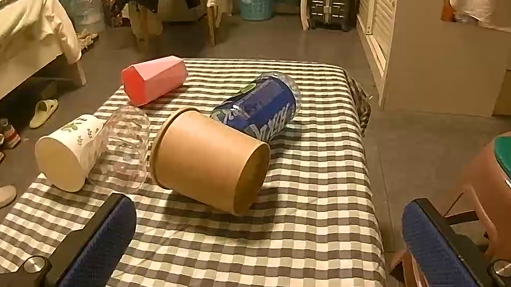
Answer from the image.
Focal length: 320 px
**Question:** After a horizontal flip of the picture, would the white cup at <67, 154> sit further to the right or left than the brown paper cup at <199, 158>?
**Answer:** Right.

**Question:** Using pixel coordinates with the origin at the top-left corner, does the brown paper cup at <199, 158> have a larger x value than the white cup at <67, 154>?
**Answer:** Yes.

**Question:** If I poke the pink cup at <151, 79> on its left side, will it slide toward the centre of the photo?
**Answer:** Yes.

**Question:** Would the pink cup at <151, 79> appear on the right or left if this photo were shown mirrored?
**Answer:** Right.

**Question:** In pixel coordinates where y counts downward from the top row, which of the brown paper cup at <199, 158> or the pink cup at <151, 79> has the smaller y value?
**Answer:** The pink cup.

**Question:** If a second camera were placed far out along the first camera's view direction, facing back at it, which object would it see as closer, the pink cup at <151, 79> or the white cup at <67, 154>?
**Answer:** The pink cup.

